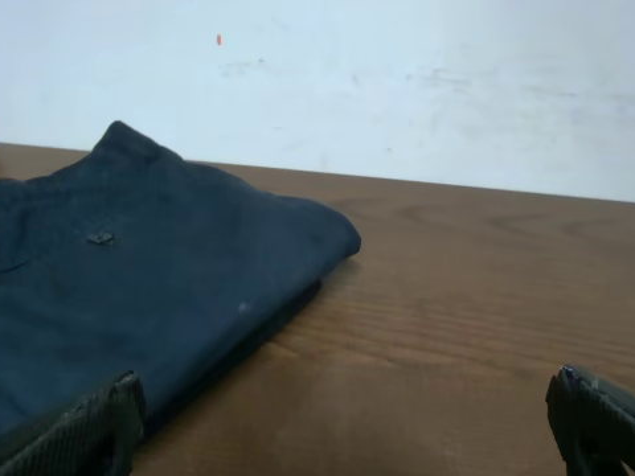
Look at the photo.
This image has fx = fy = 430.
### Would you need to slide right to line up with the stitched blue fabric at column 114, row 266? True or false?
False

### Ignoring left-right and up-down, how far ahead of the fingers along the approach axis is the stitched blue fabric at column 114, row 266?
6.5 inches

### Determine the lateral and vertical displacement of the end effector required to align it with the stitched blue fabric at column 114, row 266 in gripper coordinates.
Left: 5.8 inches, down: 2.5 inches

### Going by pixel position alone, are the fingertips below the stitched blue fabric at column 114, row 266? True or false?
True

